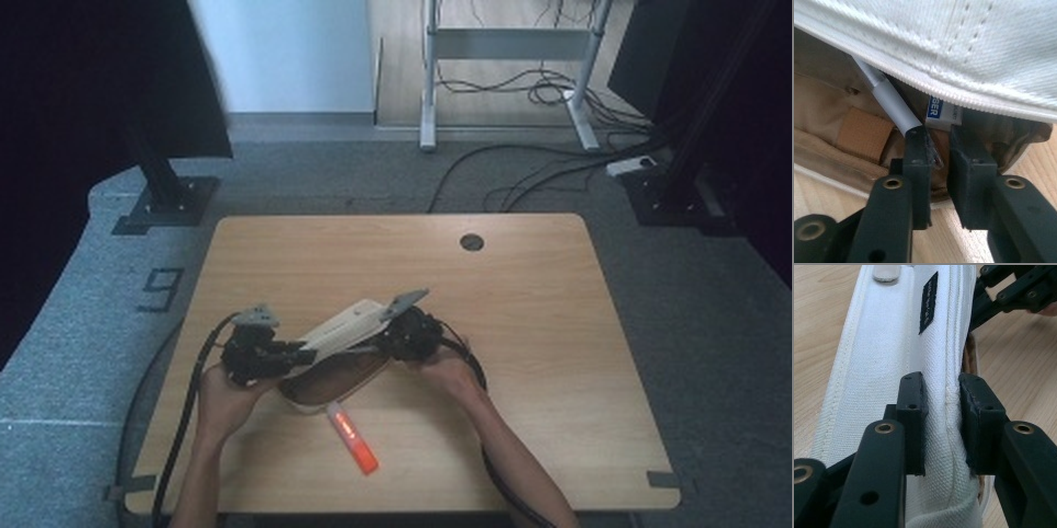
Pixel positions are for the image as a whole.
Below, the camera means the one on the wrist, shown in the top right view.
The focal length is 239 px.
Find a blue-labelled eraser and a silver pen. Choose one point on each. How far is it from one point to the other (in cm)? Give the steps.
Blue-labelled eraser: pixel (943, 113), depth ≈ 10.0 cm
Silver pen: pixel (887, 99), depth ≈ 11.1 cm
Gap across the image ≈ 2.6 cm
Depth gap = 11.1 - 10.0 = 1.1 cm
Distance = sqrt(gap across the image^2 + depth gap^2) = sqrt(2.6^2 + 1.1^2) = 2.8 cm
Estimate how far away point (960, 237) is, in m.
0.114
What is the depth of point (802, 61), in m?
0.145
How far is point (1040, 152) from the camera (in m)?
0.132
